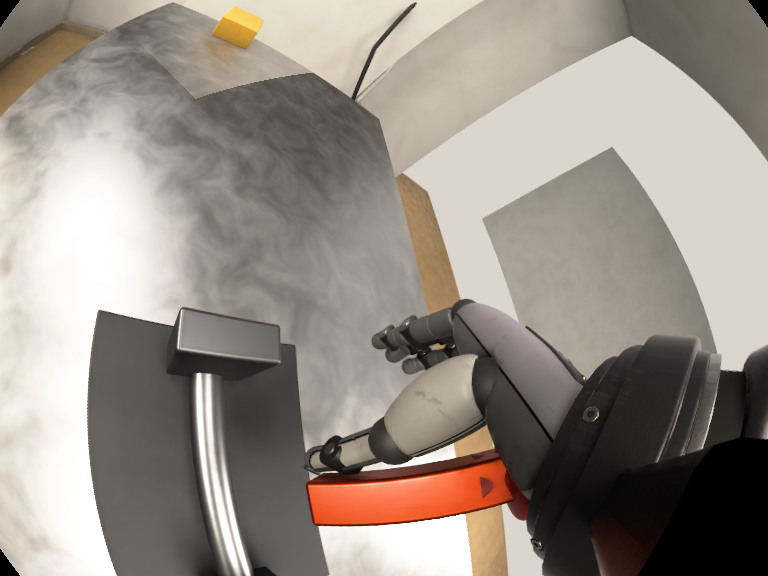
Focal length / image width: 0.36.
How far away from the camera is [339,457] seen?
94 millimetres

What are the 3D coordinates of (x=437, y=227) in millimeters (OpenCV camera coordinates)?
(612, -692, 3111)

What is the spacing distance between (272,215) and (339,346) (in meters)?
0.17

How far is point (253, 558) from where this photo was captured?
97 millimetres

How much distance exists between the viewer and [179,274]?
0.20 metres

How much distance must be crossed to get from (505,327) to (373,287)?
31.9 centimetres

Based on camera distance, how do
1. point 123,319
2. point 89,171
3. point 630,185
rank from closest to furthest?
1. point 123,319
2. point 89,171
3. point 630,185

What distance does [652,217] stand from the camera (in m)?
2.89

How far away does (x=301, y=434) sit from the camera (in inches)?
6.52

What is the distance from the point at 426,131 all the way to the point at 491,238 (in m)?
3.27

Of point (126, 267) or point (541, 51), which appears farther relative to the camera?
point (541, 51)

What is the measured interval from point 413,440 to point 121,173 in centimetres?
32.6

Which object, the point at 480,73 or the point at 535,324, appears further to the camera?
the point at 535,324

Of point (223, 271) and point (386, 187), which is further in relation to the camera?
point (386, 187)

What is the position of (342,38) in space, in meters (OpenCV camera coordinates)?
(-0.245, -1.470, 1.172)

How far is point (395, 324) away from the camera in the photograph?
402 mm

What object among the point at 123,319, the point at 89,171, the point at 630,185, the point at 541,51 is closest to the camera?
the point at 123,319

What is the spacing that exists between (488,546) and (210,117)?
2928mm

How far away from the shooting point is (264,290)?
0.871 feet

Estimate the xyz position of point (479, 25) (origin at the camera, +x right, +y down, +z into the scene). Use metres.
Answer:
(0.691, -1.899, 1.301)

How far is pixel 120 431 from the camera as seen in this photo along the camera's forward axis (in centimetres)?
8.4

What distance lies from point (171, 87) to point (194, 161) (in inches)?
6.20

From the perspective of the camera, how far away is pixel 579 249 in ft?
12.43
